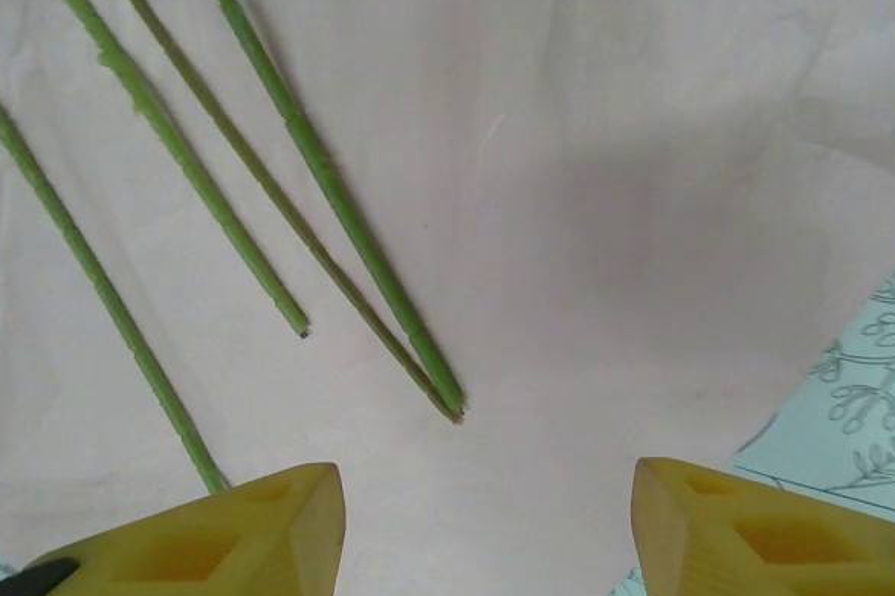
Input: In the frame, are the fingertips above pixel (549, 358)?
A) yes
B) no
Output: B) no
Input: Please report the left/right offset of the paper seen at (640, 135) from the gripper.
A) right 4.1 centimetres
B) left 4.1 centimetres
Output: A) right 4.1 centimetres
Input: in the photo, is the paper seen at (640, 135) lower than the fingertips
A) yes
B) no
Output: B) no
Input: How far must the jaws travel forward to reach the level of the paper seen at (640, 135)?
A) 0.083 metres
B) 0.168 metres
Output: A) 0.083 metres
